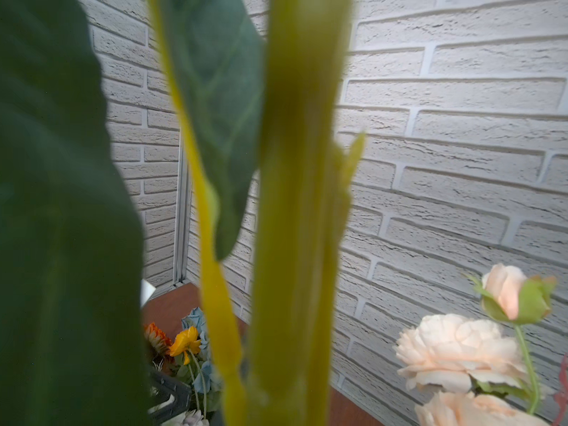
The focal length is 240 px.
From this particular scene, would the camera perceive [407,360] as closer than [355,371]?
Yes

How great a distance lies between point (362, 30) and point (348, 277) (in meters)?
0.469

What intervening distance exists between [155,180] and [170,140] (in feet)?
0.417

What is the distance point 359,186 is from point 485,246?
0.221 m

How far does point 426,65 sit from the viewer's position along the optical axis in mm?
426

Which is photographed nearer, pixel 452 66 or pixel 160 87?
pixel 452 66

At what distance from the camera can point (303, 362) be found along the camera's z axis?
0.252 feet

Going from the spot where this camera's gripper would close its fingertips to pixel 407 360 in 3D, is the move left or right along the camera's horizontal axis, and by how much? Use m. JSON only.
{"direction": "right", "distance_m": 0.104}

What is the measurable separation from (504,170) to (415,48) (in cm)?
23.3

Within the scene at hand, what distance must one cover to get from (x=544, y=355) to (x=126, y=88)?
96.0 centimetres

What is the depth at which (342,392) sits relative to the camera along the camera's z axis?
0.587m

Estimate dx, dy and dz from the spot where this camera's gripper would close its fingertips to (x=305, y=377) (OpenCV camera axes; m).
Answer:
(0.017, 0.000, -0.018)

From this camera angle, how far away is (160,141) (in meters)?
0.686

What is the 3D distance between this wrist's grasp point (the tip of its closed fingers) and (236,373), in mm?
16

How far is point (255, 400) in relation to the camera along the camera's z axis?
0.068 metres

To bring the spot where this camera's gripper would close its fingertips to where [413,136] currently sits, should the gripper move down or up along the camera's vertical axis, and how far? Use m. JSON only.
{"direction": "up", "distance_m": 0.177}

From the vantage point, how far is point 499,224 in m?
0.417

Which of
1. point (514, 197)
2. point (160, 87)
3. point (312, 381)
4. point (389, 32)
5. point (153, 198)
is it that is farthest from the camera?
point (153, 198)

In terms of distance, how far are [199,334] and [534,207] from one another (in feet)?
2.009

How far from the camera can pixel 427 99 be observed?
0.434m

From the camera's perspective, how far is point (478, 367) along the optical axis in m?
0.167

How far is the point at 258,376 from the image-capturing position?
7.2 centimetres

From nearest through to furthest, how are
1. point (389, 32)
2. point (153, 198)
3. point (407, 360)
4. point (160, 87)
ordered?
point (407, 360)
point (389, 32)
point (160, 87)
point (153, 198)

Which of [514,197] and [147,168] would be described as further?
[147,168]

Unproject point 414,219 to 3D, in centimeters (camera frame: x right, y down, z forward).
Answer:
(24.2, 1.2, 47.5)

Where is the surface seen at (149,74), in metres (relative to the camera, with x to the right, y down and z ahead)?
(-0.366, -0.354, 0.611)

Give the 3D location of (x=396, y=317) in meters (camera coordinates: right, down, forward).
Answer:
(0.226, 0.200, 0.519)
